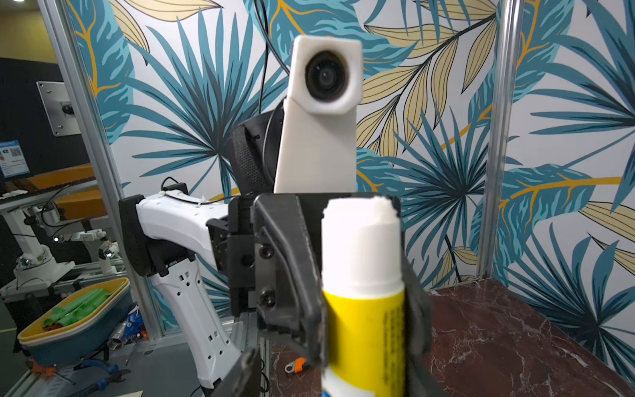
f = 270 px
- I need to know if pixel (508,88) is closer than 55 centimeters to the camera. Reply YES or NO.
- NO
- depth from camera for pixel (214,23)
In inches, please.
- 23.4 inches
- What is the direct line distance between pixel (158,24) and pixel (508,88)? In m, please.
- 0.848 meters
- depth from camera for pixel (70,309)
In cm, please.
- 75.0 centimeters
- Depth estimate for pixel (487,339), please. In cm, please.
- 63.1 centimeters
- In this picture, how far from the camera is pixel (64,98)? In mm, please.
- 689 millimeters
